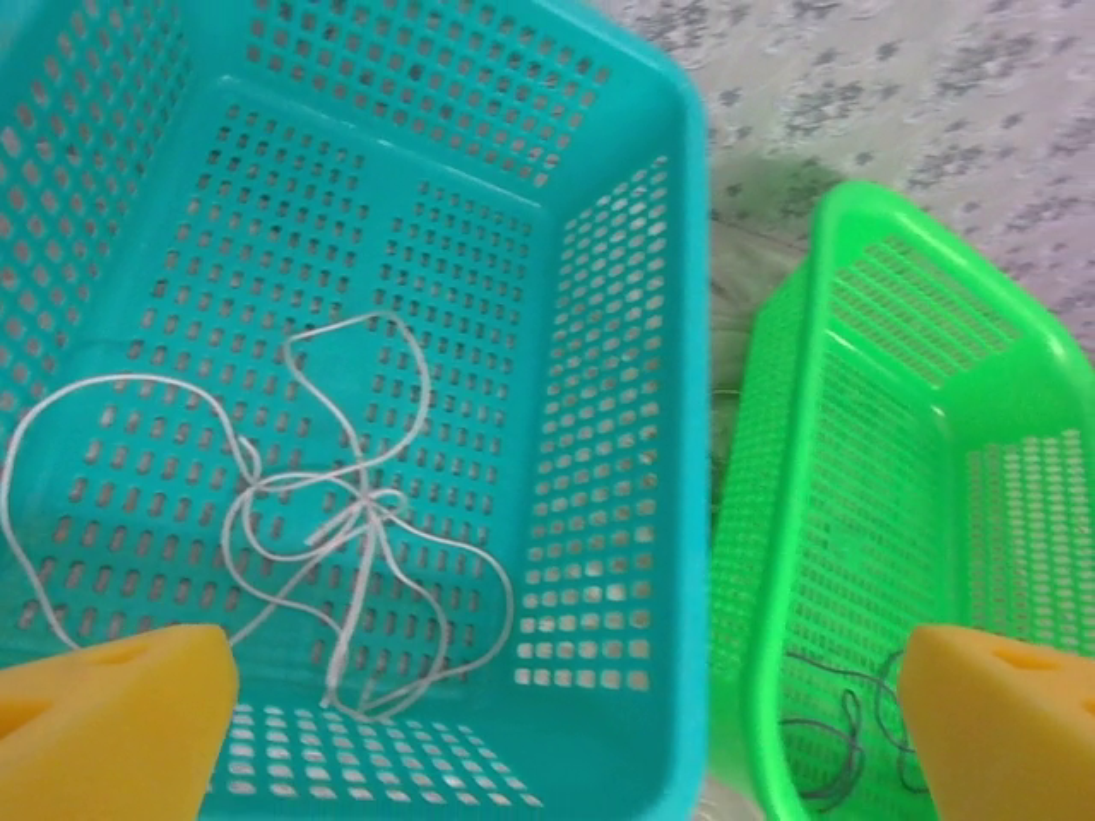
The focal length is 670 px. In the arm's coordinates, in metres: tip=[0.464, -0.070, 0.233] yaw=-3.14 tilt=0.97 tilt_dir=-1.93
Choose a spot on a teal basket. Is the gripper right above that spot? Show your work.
Teal basket: at (233, 175)
Spot straight below the gripper: (327, 698)
Error right in the picture ≈ -0.077 m
Error up in the picture ≈ 0.228 m
Picture right, in the arm's axes = (cos(yaw), sin(yaw)) = (cos(-3.14), sin(-3.14)) = (-1.000, -0.002)
Picture up, in the arm's axes = (-sin(yaw), cos(yaw)) = (0.002, -1.000)
Move = error right * picture right + error up * picture up = -0.077 * (-1.000, -0.002) + 0.228 * (0.002, -1.000) = (0.077, -0.228) m
Target = tip + move = (0.464, -0.070) + (0.077, -0.228) = (0.541, -0.298) m
Length of the move = sqrt(0.077^2 + (-0.228)^2) = 0.241 m
Lined up (within 0.02 m)? 0.241 >= 0.02, so no
